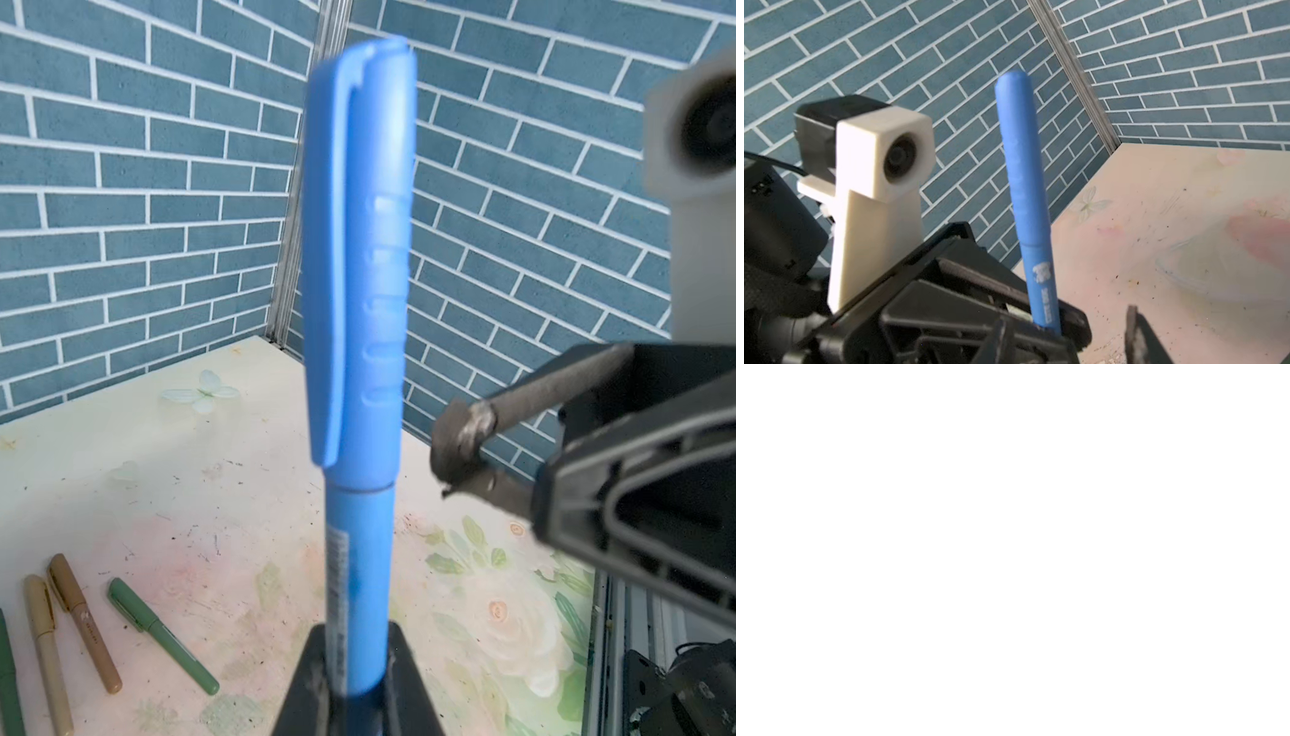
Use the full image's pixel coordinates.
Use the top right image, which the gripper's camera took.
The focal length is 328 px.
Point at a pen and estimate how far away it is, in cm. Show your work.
Location: (1025, 192)
Edge pixels: (1011, 71), (1047, 327)
Size in pixels = √((1047 − 1011)² + (327 − 71)²) = 259 px
True size ≈ 9.1 cm
Depth = focal length × true size / size in pixels = 328 × 9.1 / 259 = 11.5 cm
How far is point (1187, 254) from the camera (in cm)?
53.1
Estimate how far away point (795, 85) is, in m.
0.549
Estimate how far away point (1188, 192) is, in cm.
63.6
